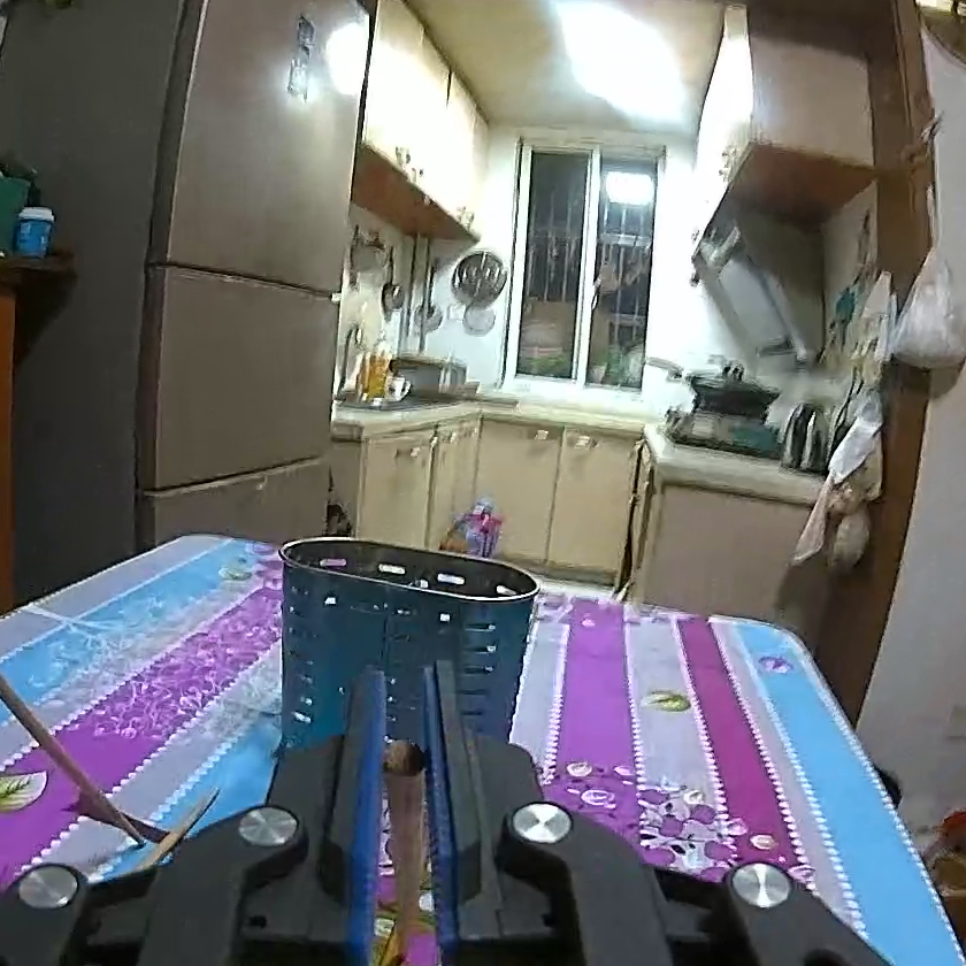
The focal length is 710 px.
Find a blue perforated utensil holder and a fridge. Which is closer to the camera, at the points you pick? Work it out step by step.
Blue perforated utensil holder: at (359, 607), depth ≈ 39.0 cm
Fridge: at (181, 119), depth ≈ 91.6 cm
Comparison: 39.0 < 91.6
Closer: blue perforated utensil holder
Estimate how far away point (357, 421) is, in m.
1.990
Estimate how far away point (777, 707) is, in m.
0.548
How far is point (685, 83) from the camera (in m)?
2.433
